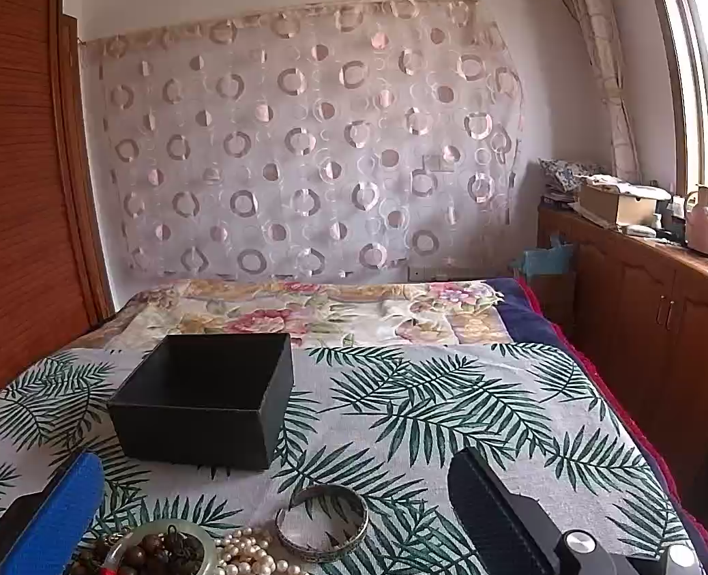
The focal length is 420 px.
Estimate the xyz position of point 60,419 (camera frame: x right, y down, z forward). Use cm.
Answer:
(-29.4, 12.9, 33.4)

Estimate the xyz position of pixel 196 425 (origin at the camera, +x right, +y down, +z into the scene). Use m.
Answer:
(-0.110, 0.098, 0.272)

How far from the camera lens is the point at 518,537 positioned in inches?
2.68

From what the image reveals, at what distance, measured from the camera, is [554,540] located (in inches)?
2.54

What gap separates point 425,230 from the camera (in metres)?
2.20

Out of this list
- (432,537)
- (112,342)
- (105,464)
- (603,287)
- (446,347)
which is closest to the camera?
(432,537)

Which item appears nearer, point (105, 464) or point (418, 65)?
point (105, 464)

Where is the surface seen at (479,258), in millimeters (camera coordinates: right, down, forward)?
(687, -168, 2217)

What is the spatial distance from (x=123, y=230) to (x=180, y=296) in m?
1.07

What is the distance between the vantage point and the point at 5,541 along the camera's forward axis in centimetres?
4.7

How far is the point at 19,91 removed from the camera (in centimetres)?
86.9

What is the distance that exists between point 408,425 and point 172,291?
4.331ft

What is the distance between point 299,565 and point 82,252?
56.28 inches

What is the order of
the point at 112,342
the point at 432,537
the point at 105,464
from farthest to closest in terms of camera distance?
the point at 112,342
the point at 105,464
the point at 432,537

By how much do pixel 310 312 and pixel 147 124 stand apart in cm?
151.6

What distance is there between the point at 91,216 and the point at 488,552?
2.45 meters

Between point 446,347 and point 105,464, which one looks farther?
point 446,347

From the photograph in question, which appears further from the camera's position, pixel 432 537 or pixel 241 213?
pixel 241 213

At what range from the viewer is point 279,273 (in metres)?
2.27

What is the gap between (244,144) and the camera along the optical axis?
2050 mm

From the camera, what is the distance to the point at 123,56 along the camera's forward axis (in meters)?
1.85

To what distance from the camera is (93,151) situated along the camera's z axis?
6.542ft

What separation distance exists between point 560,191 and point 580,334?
0.74 meters
